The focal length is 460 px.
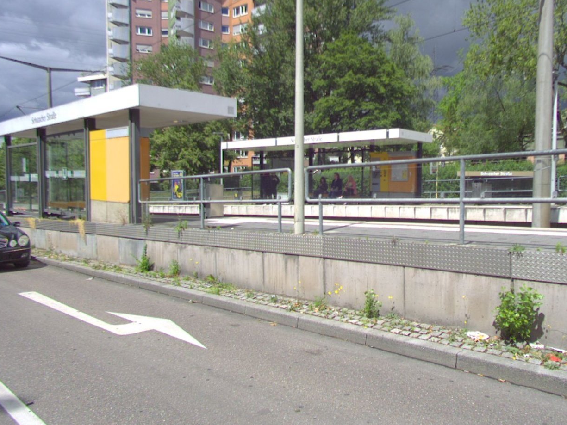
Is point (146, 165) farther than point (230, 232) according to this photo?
Yes

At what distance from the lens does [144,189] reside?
1015cm

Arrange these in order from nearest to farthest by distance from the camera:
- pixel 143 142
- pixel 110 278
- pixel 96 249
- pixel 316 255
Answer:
pixel 316 255
pixel 110 278
pixel 143 142
pixel 96 249

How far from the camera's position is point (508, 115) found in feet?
115

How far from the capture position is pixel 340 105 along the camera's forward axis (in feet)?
127

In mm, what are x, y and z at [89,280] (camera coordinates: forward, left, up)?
(9474, 3724, -1277)

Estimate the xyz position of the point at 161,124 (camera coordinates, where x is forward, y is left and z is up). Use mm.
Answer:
(12151, 3070, 2206)

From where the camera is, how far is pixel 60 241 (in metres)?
12.8

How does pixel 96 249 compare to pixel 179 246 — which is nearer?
pixel 179 246

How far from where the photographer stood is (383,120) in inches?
1488

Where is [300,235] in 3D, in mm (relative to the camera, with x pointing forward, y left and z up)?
(6241, -238, -295)

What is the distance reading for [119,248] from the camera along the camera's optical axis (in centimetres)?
1024

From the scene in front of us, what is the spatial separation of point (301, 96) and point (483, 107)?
36446 mm

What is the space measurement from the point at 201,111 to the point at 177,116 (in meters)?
0.81

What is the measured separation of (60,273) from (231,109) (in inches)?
196

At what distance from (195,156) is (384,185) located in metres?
28.7

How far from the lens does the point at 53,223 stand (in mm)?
13199

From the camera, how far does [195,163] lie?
42528 millimetres

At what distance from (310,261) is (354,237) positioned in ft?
2.30

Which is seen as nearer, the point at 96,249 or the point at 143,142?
the point at 143,142

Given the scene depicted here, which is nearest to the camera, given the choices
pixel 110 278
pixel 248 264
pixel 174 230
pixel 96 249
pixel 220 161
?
pixel 248 264

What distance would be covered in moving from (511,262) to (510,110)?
33.1m

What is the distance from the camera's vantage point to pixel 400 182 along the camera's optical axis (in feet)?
57.5
